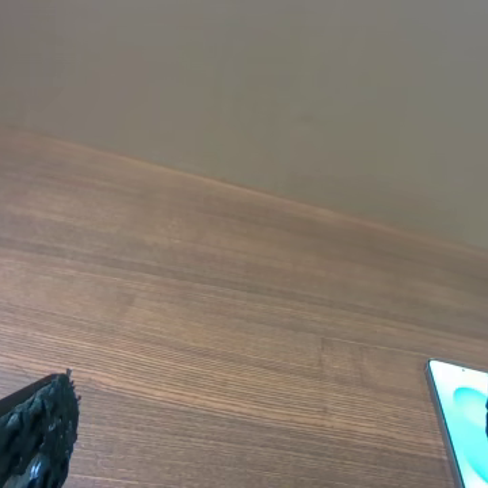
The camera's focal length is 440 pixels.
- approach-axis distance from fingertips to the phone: 21.9 centimetres.
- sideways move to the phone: 14.5 centimetres right.
